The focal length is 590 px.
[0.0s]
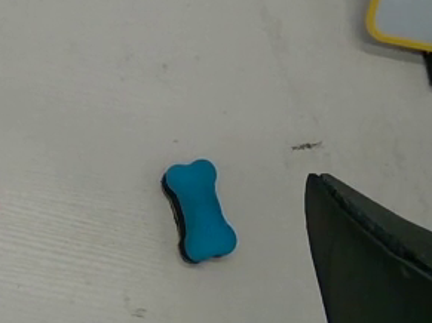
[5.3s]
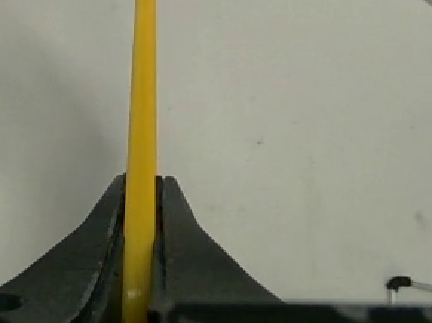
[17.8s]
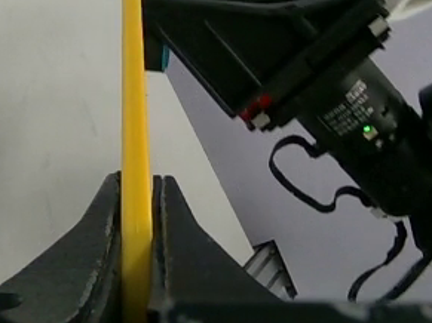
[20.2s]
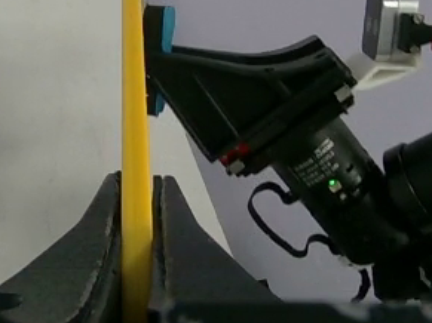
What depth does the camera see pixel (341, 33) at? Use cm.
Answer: 83.3 centimetres
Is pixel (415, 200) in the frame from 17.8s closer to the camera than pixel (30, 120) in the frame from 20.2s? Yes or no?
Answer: yes
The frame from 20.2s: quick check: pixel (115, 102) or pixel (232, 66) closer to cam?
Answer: pixel (232, 66)
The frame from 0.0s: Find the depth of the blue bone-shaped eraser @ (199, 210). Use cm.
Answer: 42.2 centimetres
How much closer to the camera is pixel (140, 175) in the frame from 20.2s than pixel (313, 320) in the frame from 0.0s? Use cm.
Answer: 32.3 centimetres
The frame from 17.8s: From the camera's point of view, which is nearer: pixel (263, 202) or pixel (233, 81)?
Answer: pixel (233, 81)
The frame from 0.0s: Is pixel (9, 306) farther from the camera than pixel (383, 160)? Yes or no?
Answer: no
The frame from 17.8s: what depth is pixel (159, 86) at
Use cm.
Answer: 85.0 centimetres
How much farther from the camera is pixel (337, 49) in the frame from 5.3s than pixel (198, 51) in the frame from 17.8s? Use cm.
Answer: 31.9 centimetres
